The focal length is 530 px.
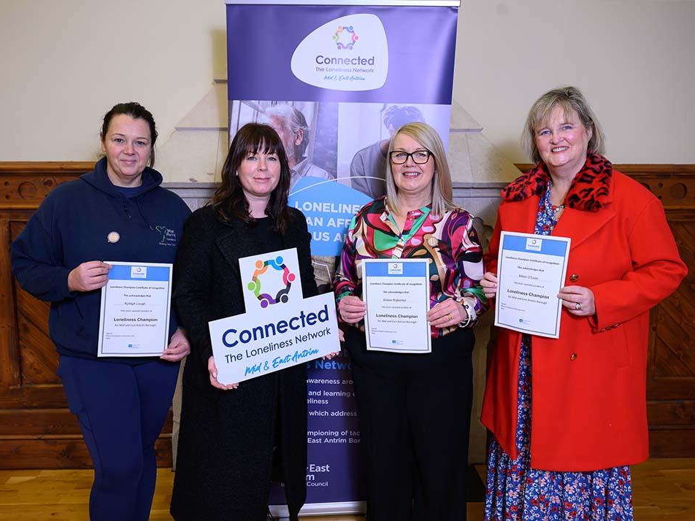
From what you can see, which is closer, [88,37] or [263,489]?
[263,489]

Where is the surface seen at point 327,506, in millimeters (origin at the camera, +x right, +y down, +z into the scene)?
(-96, 1177, 2541)

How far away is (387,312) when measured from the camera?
187 centimetres

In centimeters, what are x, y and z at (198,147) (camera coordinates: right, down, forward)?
(-76, -57, 270)

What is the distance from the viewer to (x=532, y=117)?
1.86 m

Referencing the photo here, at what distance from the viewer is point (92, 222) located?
1788mm

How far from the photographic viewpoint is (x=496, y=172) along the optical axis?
2.76 metres

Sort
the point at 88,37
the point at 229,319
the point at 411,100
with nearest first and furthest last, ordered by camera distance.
the point at 229,319 → the point at 411,100 → the point at 88,37

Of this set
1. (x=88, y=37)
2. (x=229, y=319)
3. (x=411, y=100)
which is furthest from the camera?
(x=88, y=37)

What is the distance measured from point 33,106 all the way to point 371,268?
2.25 metres

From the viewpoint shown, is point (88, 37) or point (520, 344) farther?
point (88, 37)

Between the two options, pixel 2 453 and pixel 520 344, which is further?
pixel 2 453

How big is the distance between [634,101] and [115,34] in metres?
2.95

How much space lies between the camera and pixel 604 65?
3.05m

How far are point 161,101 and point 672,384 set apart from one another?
3391 millimetres

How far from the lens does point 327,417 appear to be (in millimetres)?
2523

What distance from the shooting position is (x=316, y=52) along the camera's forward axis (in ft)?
7.44

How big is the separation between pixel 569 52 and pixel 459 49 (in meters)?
0.63

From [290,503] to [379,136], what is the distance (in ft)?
5.00

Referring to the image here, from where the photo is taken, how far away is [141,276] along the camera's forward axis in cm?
177

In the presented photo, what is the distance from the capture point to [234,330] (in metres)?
1.72

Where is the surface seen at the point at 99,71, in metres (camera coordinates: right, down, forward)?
(-1.36, -1.03, 2.90)

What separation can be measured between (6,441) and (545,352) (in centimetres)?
293
